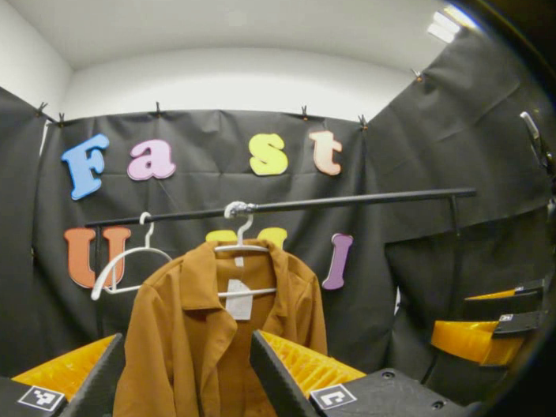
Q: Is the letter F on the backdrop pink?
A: No, it's blue.
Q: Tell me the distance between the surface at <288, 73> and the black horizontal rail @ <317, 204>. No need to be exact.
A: Approximately 1.70 m.
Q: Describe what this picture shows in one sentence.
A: A brown collared garment hangs from a dark rail beside an empty white hanger, in front of a black cloth backdrop with colourful letters, with black and orange gripper fingers in the foreground.
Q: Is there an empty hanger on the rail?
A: Yes, a white one.
